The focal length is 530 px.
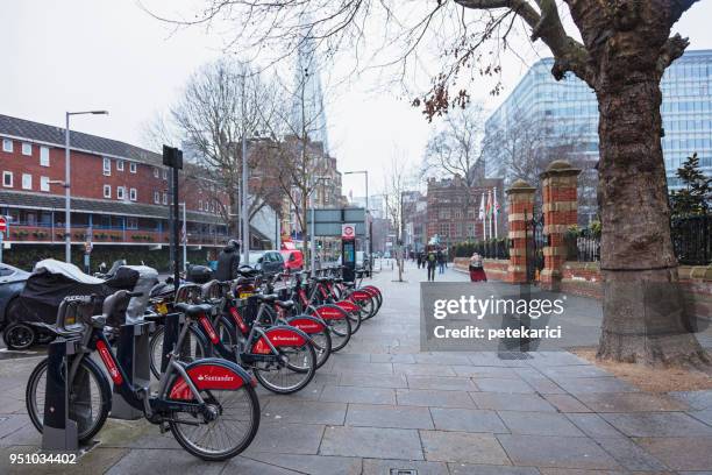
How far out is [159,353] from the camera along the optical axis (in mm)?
6562

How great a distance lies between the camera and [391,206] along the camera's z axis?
38.3 metres

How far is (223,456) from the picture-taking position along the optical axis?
3.87m

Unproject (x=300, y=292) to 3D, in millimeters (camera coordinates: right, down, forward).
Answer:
(-925, 925, 8930)

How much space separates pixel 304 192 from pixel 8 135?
30.7 meters

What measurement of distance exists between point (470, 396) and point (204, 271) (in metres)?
4.15

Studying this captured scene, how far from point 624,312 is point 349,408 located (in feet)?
12.5

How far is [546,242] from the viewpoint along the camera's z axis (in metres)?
16.4

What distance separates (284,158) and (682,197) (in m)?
18.7

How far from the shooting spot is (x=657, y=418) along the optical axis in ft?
15.5

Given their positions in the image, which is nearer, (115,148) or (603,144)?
(603,144)

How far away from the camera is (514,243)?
1880cm

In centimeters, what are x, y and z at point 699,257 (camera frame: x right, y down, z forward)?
(652, 39, 1011)

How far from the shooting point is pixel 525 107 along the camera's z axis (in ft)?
259

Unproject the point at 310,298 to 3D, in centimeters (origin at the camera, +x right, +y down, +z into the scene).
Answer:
(-81, 108, 945)

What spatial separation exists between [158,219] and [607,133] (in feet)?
182

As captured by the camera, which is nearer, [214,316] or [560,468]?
[560,468]

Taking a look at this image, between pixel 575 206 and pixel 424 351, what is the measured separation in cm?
977

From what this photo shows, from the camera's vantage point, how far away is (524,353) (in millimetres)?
7809

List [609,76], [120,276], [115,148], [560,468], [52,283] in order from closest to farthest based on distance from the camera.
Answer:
[560,468], [120,276], [609,76], [52,283], [115,148]

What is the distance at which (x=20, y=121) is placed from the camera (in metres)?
44.8

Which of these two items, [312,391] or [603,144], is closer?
[312,391]

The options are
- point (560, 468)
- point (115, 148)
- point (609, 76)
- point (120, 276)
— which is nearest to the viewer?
point (560, 468)
